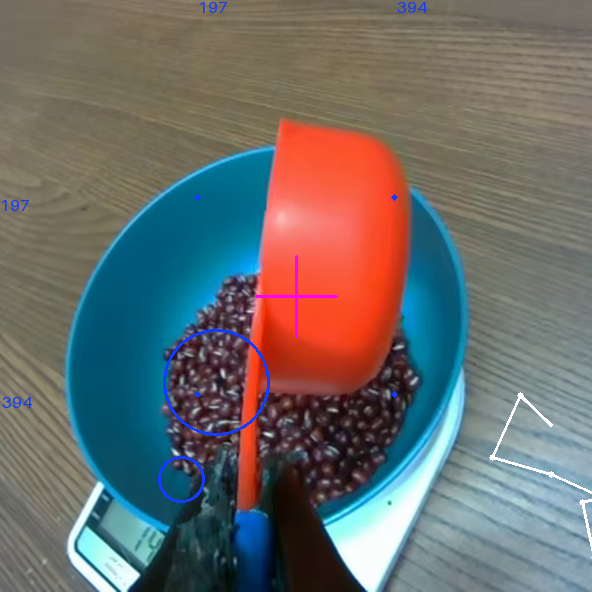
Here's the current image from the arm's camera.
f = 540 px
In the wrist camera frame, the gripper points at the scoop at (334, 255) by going up.
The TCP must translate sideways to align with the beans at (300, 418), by 0.016 m right.
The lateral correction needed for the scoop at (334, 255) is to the right.
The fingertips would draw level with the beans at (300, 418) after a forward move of 0.113 m.
